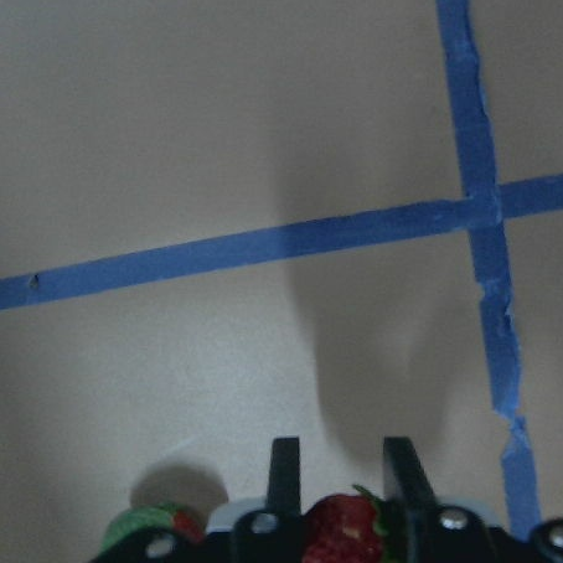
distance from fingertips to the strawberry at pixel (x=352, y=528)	1.2 inches
